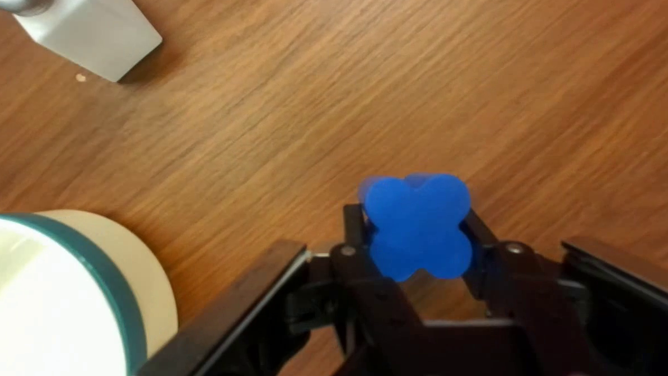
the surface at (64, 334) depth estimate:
222 millimeters
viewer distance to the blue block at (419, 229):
145 millimeters
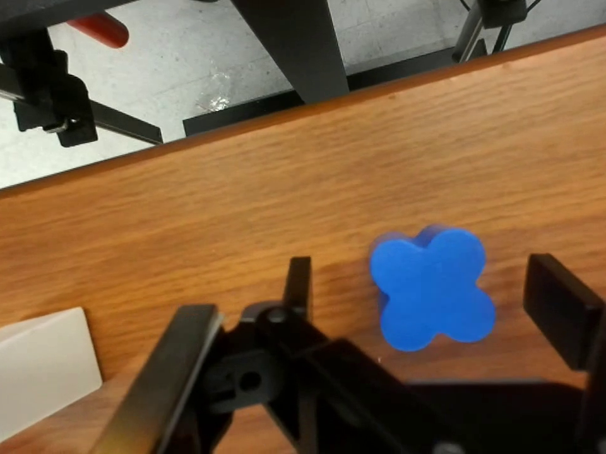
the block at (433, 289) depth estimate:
144 millimeters
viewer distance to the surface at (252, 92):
944 millimeters
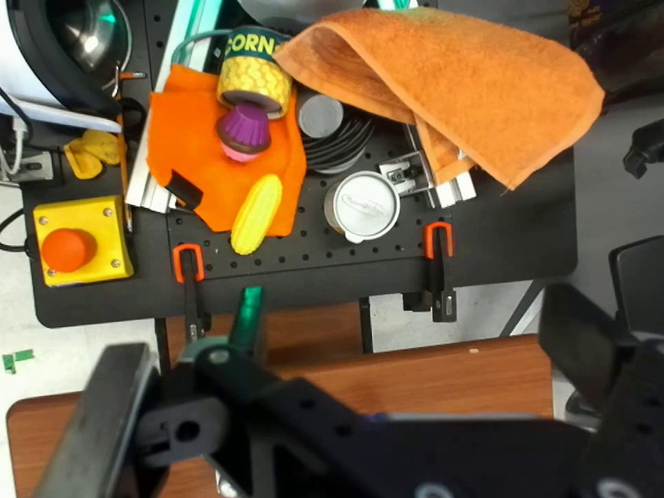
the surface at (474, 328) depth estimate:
1370 millimeters
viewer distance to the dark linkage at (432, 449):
82 millimeters
